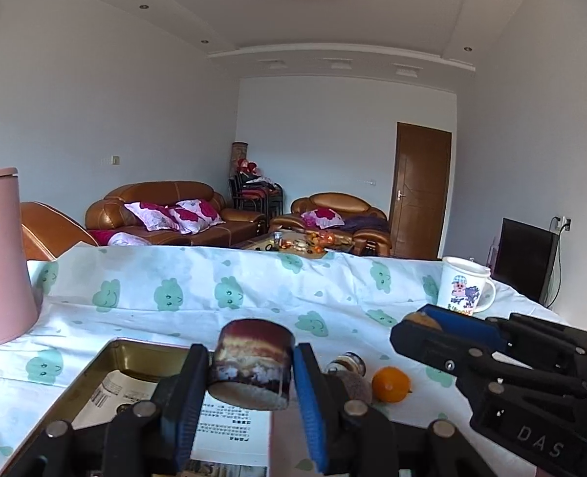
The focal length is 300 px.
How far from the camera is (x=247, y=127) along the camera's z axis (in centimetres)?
479.7

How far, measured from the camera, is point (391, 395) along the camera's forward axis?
0.24m

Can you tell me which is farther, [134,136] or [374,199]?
[374,199]

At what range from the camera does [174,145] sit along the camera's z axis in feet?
11.14

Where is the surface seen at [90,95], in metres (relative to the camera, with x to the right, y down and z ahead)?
(-1.787, -1.422, 2.072)

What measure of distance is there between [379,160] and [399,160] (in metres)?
0.31

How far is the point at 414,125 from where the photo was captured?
411.9 centimetres

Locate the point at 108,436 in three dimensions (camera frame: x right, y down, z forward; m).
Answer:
(-0.045, 0.049, 0.052)

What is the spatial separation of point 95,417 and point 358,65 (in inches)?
182.49

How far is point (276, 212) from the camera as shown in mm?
4533

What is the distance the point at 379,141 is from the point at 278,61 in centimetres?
191.0

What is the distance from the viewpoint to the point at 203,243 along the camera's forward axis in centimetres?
257.7

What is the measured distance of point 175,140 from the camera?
338.9cm

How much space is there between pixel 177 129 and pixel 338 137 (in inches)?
93.52

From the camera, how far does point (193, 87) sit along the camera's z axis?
11.626 ft

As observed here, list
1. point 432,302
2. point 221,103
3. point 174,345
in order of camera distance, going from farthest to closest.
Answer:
1. point 221,103
2. point 432,302
3. point 174,345

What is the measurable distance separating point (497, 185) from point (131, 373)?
11.332 feet

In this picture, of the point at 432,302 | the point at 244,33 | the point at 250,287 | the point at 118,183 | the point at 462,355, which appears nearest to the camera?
the point at 462,355

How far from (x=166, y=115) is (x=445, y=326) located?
12.287ft

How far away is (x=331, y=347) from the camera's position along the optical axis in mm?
347

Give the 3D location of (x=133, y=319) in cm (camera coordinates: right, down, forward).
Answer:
(-21.1, 10.4, 34.3)

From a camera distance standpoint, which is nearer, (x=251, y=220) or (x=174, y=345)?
(x=174, y=345)

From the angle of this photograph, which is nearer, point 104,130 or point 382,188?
point 104,130
